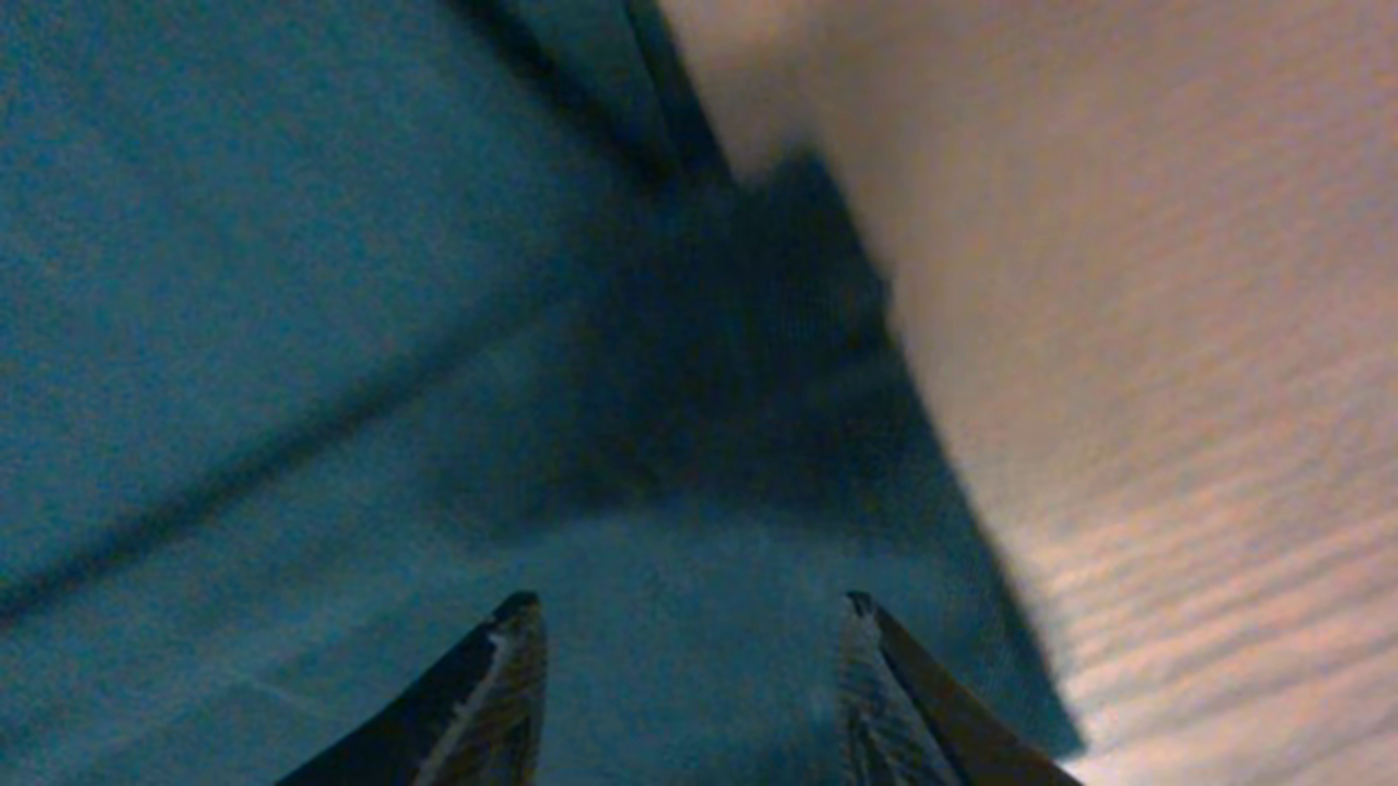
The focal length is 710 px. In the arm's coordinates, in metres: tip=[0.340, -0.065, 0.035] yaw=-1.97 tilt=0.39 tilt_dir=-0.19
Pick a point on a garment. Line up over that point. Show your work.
Garment: pixel (429, 370)
Spot straight below the gripper: (713, 553)
Error right in the image ≈ -0.058 m
Error up in the image ≈ 0.036 m
Image right, in the arm's axes = (cos(yaw), sin(yaw)) = (cos(-1.97), sin(-1.97)) = (-0.389, -0.921)
Image up, in the arm's axes = (-sin(yaw), cos(yaw)) = (0.921, -0.389)
Move = error right × image right + error up × image up = -0.058 × (-0.389, -0.921) + 0.036 × (0.921, -0.389) = (0.056, 0.039) m
Target = tip + move = (0.340, -0.065) + (0.056, 0.039) = (0.396, -0.026) m
Length of the move = √(0.056² + 0.039²) = 0.068 m
Already lined up (within 0.02 m)? 0.068 ≥ 0.02, so no
